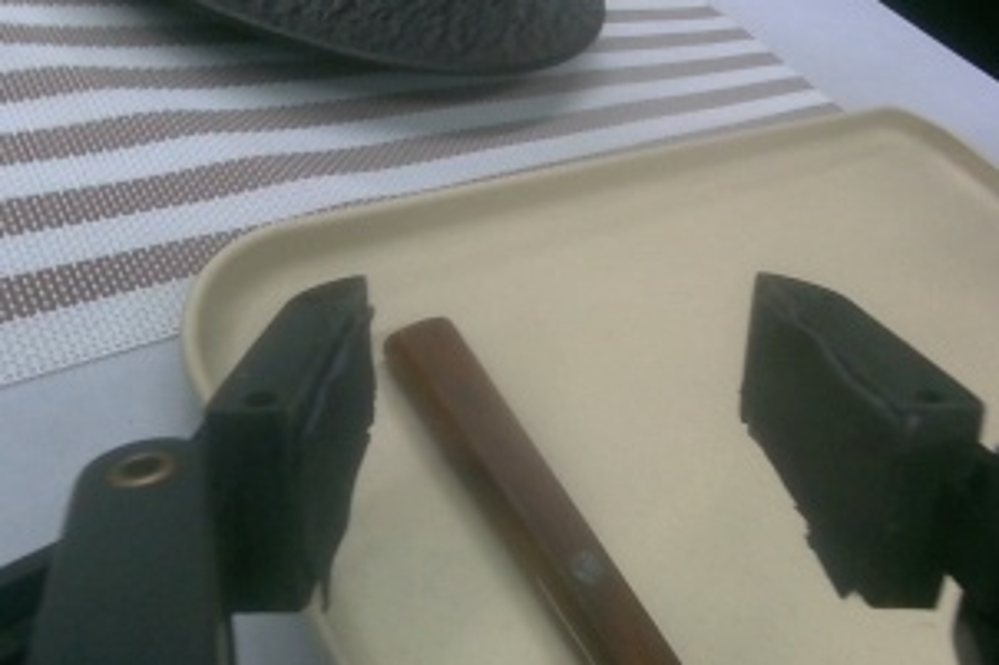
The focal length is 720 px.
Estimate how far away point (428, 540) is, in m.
0.14
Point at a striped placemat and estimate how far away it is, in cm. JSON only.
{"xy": [54, 133], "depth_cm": 17.6}
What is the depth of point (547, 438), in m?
0.16
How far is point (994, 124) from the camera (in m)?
0.44
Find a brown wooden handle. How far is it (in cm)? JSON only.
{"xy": [461, 408], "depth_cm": 14.7}
